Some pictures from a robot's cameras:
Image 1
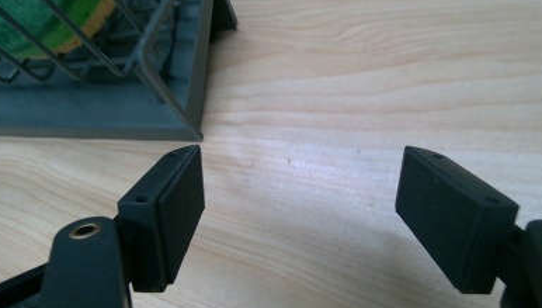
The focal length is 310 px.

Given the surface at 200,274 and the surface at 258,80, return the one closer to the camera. The surface at 200,274
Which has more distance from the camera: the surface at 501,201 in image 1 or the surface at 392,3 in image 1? The surface at 392,3 in image 1
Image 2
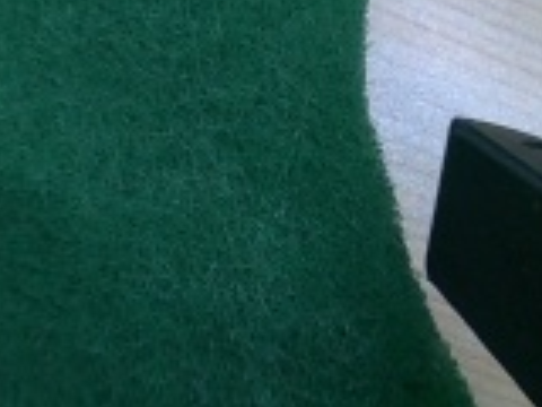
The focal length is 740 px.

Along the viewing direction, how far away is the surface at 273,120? 101 millimeters
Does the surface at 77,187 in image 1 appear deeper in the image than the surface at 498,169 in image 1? Yes
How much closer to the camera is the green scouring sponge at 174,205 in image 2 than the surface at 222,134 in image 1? 77 millimeters
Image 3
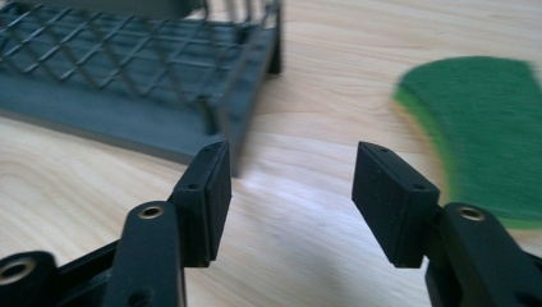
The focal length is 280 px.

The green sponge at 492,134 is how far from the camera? 152 millimeters
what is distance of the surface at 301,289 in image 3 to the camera 130 millimeters
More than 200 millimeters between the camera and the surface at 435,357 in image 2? No
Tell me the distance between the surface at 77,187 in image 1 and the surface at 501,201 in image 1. 204 millimeters
